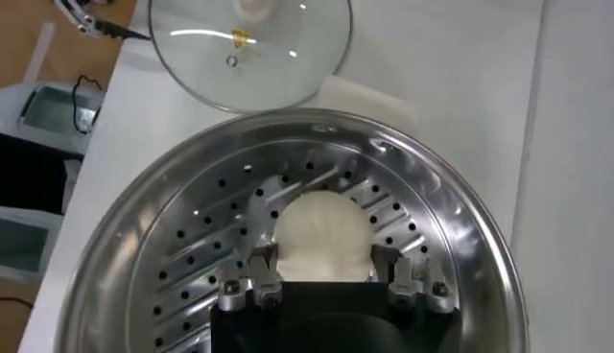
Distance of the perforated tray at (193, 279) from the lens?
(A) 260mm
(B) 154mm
A
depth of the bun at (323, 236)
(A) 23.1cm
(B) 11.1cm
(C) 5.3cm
A
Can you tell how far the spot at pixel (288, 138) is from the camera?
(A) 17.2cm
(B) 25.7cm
B
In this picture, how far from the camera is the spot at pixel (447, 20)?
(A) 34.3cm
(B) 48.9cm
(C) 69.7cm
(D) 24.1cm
B
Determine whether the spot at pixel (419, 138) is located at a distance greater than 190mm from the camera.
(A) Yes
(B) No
A
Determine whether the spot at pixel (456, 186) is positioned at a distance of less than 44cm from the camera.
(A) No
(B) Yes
B
